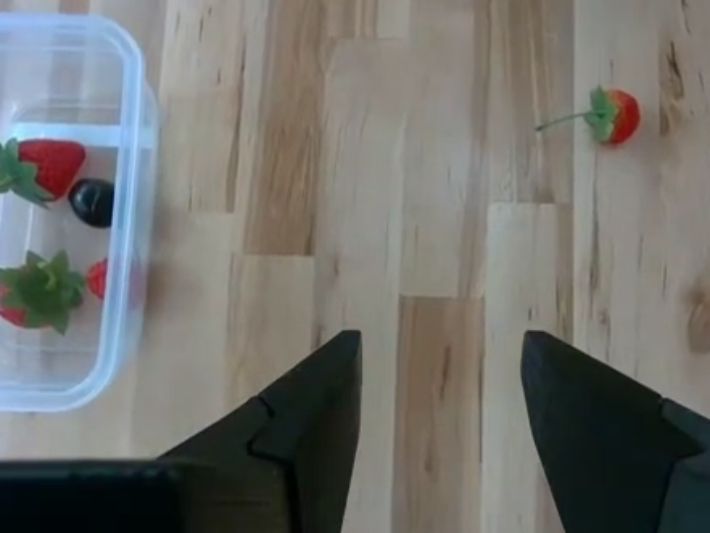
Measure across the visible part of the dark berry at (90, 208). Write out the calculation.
True size ~ 2.4 cm
Edges: (90, 179), (90, 226)
Size in the image = 226 - 179 = 47 px
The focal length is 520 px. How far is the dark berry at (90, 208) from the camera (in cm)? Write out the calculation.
Depth = focal length * true size / size in the image = 520 * 2.4 / 47 = 26.6 cm
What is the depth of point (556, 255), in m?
0.267
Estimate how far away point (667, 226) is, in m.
0.267
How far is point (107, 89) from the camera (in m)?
0.285
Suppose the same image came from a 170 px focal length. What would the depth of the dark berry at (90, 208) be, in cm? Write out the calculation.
Depth = focal length * true size / size in the image = 170 * 2.4 / 47 = 8.7 cm
